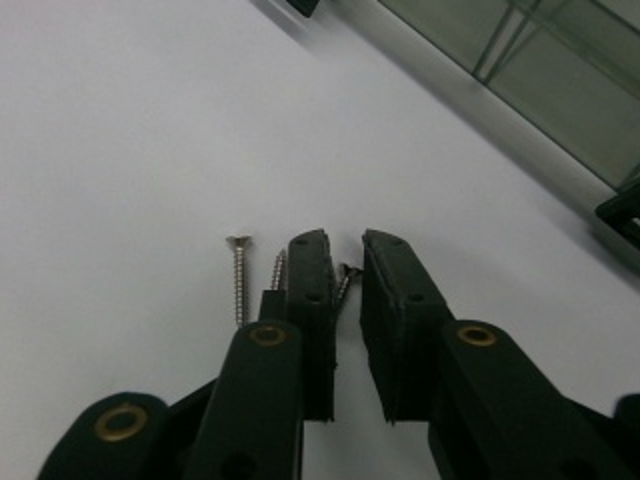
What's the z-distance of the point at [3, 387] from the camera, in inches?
I'd estimate 4.3 in.
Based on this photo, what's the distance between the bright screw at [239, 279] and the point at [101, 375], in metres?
roughly 0.043 m
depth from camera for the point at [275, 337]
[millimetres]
Somewhere near 71 mm.
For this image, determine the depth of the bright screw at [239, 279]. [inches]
4.4 in, roughly.
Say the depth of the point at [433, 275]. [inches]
Around 4.5 in.
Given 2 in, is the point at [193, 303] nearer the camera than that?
no
